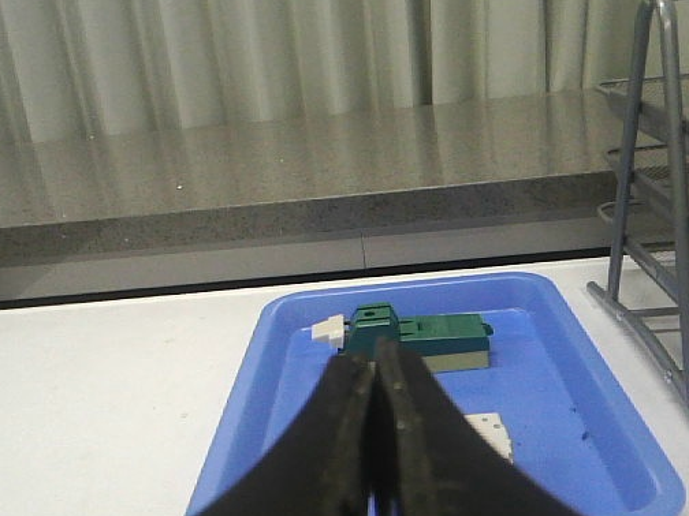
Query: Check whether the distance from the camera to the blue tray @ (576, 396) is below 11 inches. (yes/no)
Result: no
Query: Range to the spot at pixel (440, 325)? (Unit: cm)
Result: approx. 54.3 centimetres
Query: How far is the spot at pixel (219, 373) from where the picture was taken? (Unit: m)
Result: approx. 0.585 metres
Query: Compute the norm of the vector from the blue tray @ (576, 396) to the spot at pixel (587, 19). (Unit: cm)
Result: approx. 93.9 centimetres
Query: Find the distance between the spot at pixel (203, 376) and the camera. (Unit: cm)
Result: approx. 58.6 centimetres
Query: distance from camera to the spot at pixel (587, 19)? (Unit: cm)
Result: approx. 119.3 centimetres
